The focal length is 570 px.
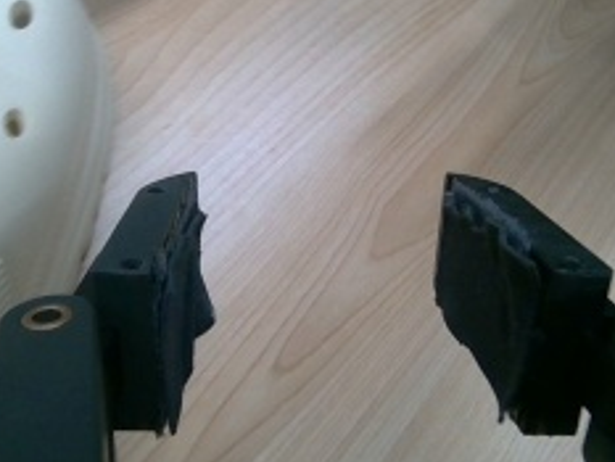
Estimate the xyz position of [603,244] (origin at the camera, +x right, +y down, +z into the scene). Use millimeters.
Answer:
(129, 6, 261)

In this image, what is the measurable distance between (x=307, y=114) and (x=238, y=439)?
13.2 cm

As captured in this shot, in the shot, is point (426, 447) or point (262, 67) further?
point (262, 67)

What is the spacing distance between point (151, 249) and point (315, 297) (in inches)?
5.51

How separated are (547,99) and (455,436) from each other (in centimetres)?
16.9

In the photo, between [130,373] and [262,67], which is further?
[262,67]

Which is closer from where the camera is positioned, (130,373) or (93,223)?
(130,373)

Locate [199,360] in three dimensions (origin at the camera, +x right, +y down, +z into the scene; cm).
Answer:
(-3.7, 4.4, 19.5)

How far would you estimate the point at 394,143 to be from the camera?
0.250 m

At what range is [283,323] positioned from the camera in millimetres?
208

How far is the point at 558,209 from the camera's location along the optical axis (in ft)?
0.856

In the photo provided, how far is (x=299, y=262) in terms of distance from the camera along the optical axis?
0.218 meters

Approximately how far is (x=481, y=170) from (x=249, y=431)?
149mm

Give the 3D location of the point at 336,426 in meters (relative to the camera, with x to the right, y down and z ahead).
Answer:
(0.009, 0.067, 0.200)

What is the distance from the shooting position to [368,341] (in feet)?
0.703

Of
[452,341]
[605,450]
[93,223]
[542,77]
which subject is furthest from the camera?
[542,77]

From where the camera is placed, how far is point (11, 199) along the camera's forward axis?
14.2cm

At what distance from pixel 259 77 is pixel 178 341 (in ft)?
0.587

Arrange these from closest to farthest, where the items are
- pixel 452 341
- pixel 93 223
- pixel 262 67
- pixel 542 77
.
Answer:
pixel 93 223, pixel 452 341, pixel 262 67, pixel 542 77

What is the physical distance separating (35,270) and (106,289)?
0.096 metres

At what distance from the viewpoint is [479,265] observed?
92mm

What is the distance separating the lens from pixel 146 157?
216 mm

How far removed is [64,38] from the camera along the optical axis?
164 millimetres
